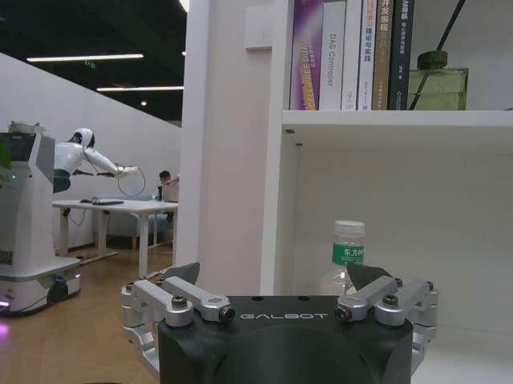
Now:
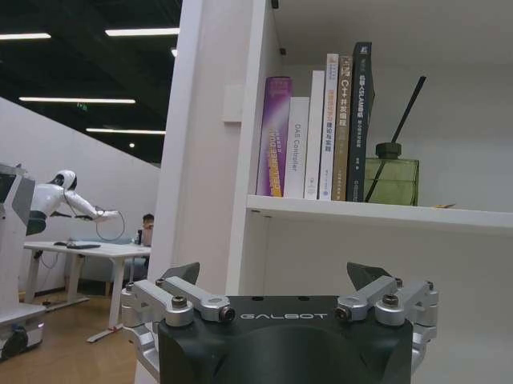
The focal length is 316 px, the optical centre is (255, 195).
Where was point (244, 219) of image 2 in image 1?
[280, 137]
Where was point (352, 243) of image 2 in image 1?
[387, 170]
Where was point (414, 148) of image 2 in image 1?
[457, 63]
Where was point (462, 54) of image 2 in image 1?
out of view
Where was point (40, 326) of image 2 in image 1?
[77, 276]
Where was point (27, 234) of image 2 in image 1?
[54, 191]
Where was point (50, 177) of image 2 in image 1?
[69, 136]
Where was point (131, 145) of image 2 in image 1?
[143, 103]
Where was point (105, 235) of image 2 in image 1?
[127, 191]
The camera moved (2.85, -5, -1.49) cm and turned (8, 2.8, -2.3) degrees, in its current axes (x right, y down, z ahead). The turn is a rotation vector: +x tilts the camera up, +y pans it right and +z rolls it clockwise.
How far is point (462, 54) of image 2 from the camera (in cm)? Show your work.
Match in image 1: out of view, so can't triangulate
Depth by eye: about 58.9 cm
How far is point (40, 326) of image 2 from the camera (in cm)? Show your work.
Match in image 1: (77, 276)
Lens distortion: small
With the camera's turn undone = (77, 276) rotated by (-8, -2.8, 2.3) degrees = (43, 320)
Parallax in y = 320 - 326 = -6 px, too small to triangulate
Depth by eye: about 233.3 cm
